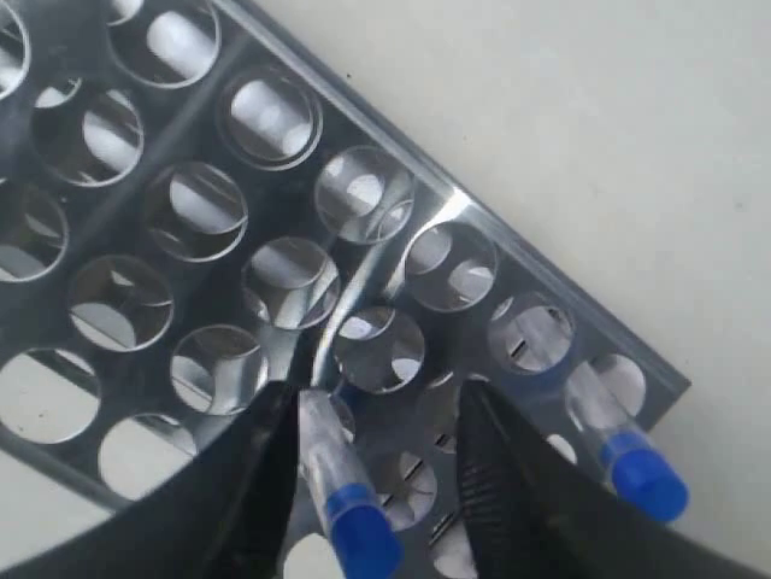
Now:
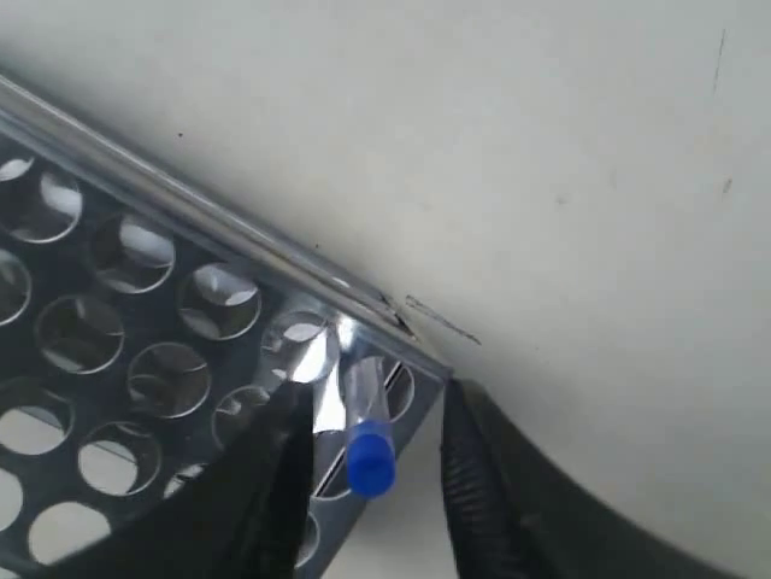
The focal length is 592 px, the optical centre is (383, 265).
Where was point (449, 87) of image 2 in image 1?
[645, 63]
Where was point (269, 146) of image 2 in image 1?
[441, 104]
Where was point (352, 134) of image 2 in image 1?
[531, 102]
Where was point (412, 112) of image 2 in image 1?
[600, 86]
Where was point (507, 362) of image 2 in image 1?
hidden
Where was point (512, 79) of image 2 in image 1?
[712, 63]
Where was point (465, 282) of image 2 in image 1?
[622, 283]
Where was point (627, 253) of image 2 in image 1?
out of view
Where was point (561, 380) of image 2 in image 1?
[703, 403]
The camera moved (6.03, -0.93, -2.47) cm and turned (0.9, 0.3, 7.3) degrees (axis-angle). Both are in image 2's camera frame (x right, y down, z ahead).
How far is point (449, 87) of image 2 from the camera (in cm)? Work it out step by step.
Same point in image 1: (645, 63)
Lens distortion: small
Without the rotation = (645, 63) rotated by (-0.9, -0.3, -7.3) degrees = (613, 43)
Parallax in x = 613 - 449 = 164 px
Pixels from centre = 613 - 383 = 230 px
Depth = (focal length · move right - pixels from centre · move ahead) / parallax = (592 · 6.03 - 230 · (-2.47)) / 164 = (3569.76 - (-568.1)) / 164 = 4137.86 / 164 = 25.2 cm
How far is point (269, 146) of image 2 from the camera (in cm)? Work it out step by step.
Same point in image 1: (441, 104)
Lens distortion: small
Without the rotation = (441, 104) rotated by (-0.9, -0.3, -7.3) degrees = (417, 108)
Parallax in x = 417 - 269 = 148 px
Pixels from centre = 417 - 383 = 34 px
Depth = (focal length · move right - pixels from centre · move ahead) / parallax = (592 · 6.03 - 34 · (-2.47)) / 148 = (3569.76 - (-83.98)) / 148 = 3653.74 / 148 = 24.7 cm
